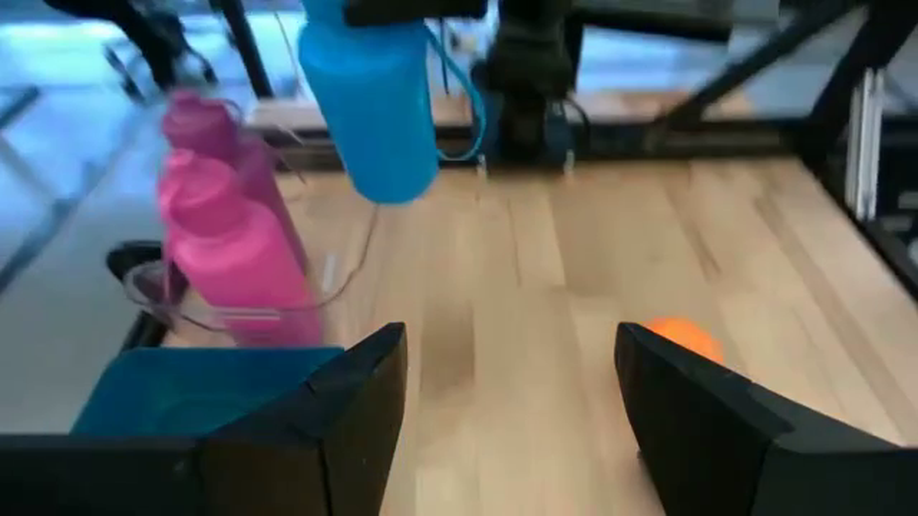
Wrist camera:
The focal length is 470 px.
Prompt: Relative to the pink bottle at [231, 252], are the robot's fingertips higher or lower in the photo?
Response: In the photo, the robot's fingertips appear lower than the pink bottle at [231, 252].

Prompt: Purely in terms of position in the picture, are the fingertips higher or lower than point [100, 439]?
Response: The fingertips are higher in the picture.

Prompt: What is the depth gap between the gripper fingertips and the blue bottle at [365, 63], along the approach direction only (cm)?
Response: It's 18.0 cm.

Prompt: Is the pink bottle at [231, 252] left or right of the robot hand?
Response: Looks like left.

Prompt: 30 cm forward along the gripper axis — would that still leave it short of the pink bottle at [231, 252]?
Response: no

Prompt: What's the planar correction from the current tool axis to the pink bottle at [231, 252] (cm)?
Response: Go 16.5 cm left and 4.4 cm down.

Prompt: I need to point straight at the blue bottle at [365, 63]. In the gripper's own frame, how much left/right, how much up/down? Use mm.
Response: It's 65 mm left and 71 mm up in the gripper's frame.

